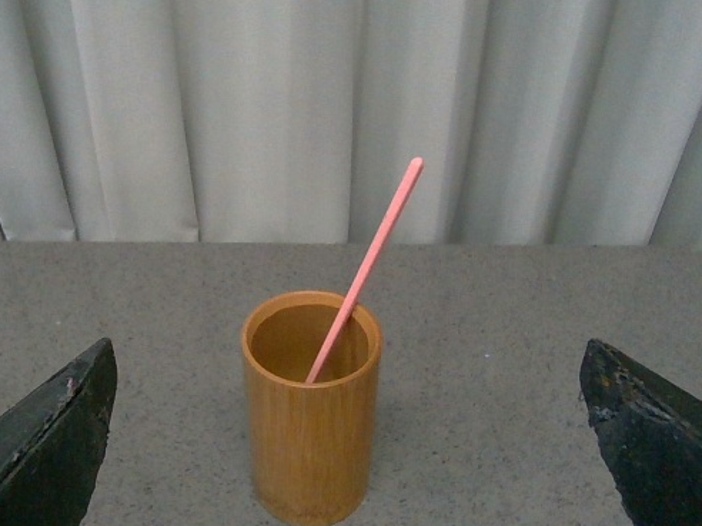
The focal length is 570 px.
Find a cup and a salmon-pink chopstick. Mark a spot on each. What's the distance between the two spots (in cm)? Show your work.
Cup: pixel (310, 429), depth: about 30.8 cm
Salmon-pink chopstick: pixel (414, 168), depth: about 32.0 cm
Difference across the image: about 15.5 cm
Depth difference = 32.0 - 30.8 = 1.2 cm
Total distance = sqrt(difference across the image^2 + depth difference^2) = sqrt(15.5^2 + 1.2^2) = 15.5 cm
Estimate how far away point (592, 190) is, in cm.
65.9
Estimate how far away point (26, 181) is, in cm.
60.1
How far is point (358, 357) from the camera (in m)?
0.35
